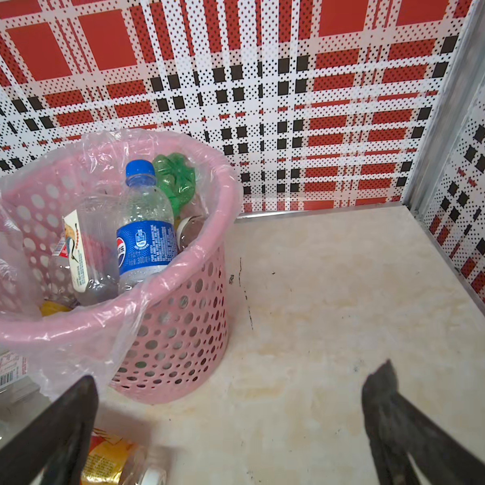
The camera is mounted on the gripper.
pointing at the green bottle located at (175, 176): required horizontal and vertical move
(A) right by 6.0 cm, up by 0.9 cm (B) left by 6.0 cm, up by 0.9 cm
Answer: B
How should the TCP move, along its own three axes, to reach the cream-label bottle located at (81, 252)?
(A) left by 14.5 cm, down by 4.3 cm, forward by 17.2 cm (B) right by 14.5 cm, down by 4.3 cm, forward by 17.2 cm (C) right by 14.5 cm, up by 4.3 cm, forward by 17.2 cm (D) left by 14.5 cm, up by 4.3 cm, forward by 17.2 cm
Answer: A
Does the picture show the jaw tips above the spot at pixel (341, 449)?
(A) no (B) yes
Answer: B
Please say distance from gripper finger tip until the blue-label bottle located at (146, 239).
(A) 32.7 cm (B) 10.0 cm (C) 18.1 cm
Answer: C
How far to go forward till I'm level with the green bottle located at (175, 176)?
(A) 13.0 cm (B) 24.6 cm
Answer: B
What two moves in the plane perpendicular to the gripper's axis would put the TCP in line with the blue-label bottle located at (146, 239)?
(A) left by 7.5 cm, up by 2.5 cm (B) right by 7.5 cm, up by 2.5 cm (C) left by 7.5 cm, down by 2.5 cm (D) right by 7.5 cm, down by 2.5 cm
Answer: C
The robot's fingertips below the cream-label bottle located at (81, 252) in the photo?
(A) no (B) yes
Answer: B
